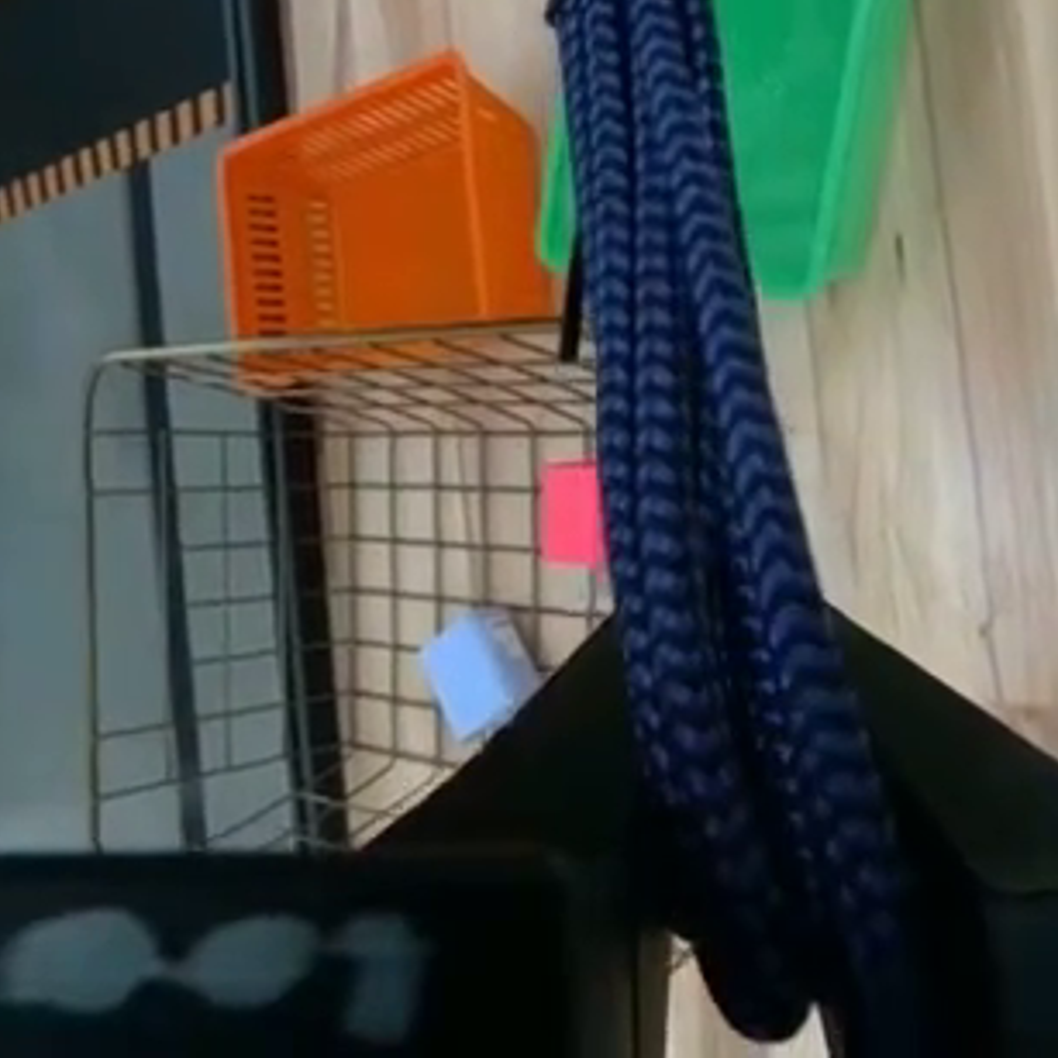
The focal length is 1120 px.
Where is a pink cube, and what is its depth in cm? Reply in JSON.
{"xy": [573, 546], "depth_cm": 42.5}
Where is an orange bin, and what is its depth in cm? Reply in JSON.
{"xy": [384, 184], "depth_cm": 52.0}
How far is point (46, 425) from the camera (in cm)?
231.6
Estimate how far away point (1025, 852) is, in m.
0.06
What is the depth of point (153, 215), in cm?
208.7
